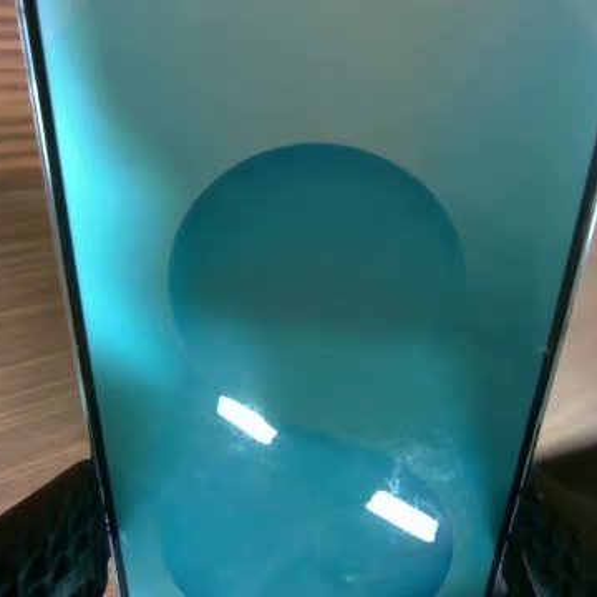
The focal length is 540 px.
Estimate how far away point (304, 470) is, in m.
0.081
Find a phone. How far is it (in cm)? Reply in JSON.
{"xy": [327, 158], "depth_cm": 6.6}
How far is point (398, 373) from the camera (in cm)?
7.6
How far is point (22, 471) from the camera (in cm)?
14.1
